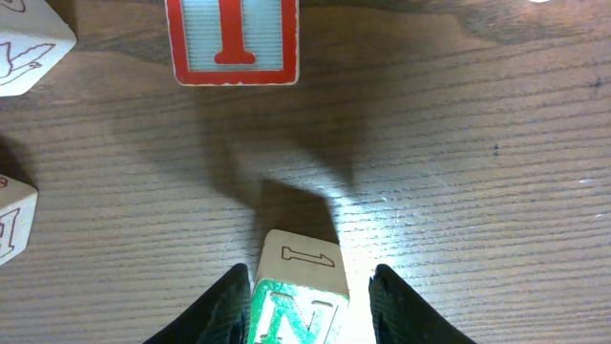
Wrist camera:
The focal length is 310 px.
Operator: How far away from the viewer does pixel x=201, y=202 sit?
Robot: Roughly 117 mm from the viewpoint.
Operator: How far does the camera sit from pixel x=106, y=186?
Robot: Its depth is about 114 mm.
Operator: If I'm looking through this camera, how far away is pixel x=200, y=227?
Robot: The camera is 120 mm from pixel x=200, y=227.
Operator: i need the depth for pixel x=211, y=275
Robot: Around 128 mm.
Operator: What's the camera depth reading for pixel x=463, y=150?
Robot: Roughly 112 mm from the viewpoint.
